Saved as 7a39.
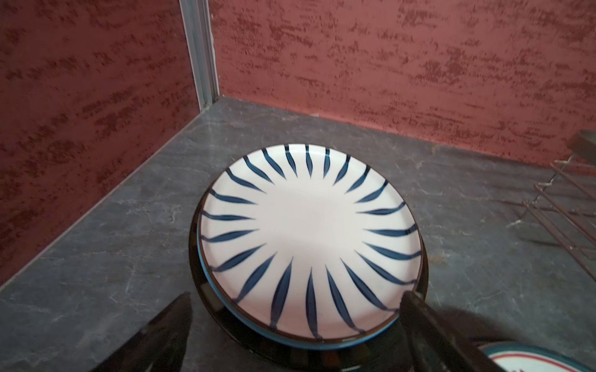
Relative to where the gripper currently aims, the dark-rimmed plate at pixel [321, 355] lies 18 mm right and 67 mm down.
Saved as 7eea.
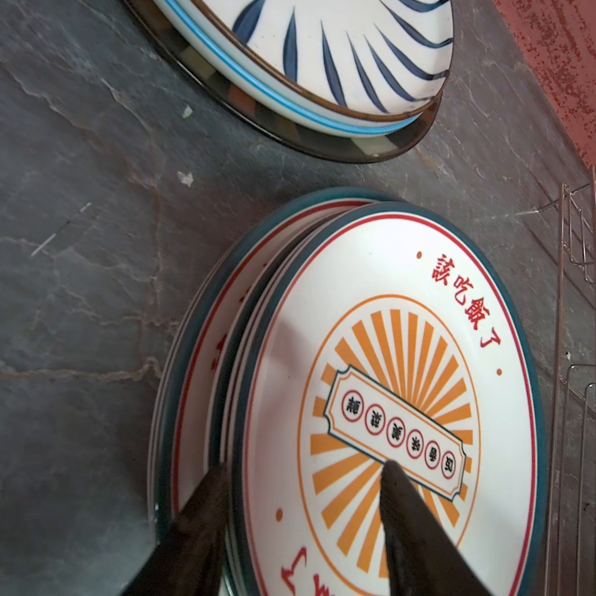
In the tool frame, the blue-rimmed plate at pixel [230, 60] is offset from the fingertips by 25 mm left, 98 mm up and 91 mm forward.
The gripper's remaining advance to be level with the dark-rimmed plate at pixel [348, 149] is 118 mm.
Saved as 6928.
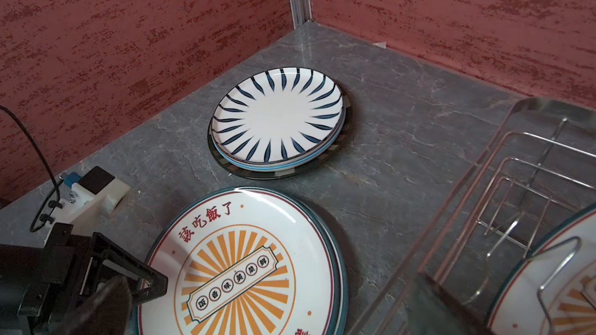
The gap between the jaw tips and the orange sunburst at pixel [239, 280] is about 229 mm.
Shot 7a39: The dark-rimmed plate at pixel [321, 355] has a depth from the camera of 137 mm.
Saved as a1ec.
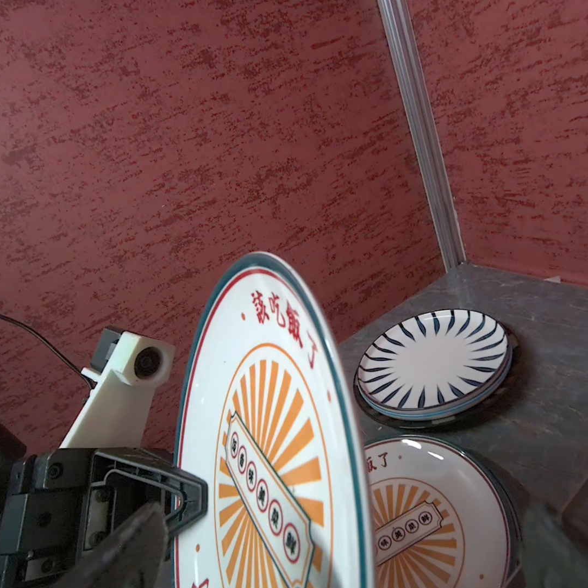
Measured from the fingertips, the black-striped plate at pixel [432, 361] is 427 mm away.
